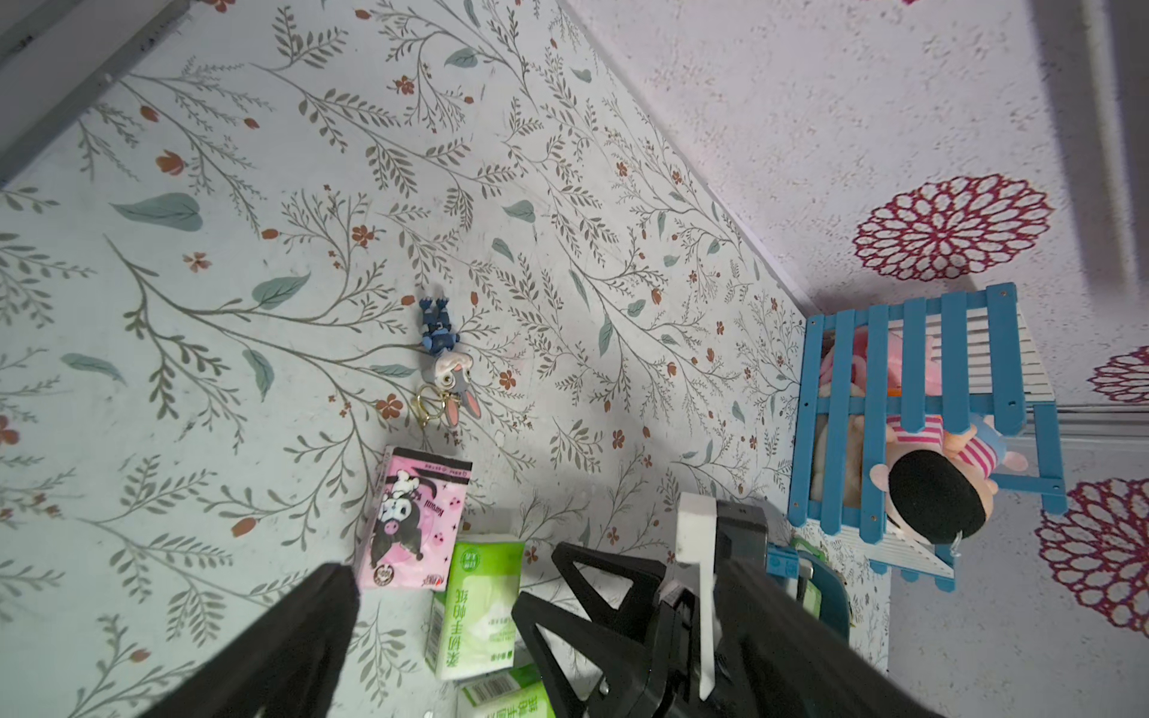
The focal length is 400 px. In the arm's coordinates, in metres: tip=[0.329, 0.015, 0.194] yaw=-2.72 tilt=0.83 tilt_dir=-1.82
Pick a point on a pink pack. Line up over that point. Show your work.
Pink pack: pixel (416, 516)
Going straight down, the gripper lands at: (383, 486)
Error right in the picture ≈ 0.019 m
Error up in the picture ≈ -0.017 m
Picture right, in the arm's axes = (cos(yaw), sin(yaw)) = (cos(-2.72), sin(-2.72)) = (-0.912, -0.409)
Picture up, in the arm's axes = (-sin(yaw), cos(yaw)) = (0.409, -0.912)
Move = error right · picture right + error up · picture up = 0.019 · (-0.912, -0.409) + (-0.017) · (0.409, -0.912) = (-0.024, 0.008) m
Target = tip + move = (0.329, 0.015) + (-0.024, 0.008) = (0.305, 0.023) m
Length of the move = √((-0.024)² + 0.008²) = 0.025 m
Lined up before moving (within 0.02 m)? 0.025 ≥ 0.02, so no
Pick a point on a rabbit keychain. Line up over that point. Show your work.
Rabbit keychain: pixel (445, 361)
Going straight down, the gripper lands at: (383, 486)
Error right in the picture ≈ 0.033 m
Error up in the picture ≈ 0.071 m
Picture right, in the arm's axes = (cos(yaw), sin(yaw)) = (cos(-2.72), sin(-2.72)) = (-0.912, -0.409)
Picture up, in the arm's axes = (-sin(yaw), cos(yaw)) = (0.409, -0.912)
Move = error right · picture right + error up · picture up = 0.033 · (-0.912, -0.409) + 0.071 · (0.409, -0.912) = (-0.001, -0.078) m
Target = tip + move = (0.329, 0.015) + (-0.001, -0.078) = (0.328, -0.063) m
Length of the move = √((-0.001)² + (-0.078)²) = 0.078 m
Lined up before moving (within 0.02 m)? 0.078 ≥ 0.02, so no
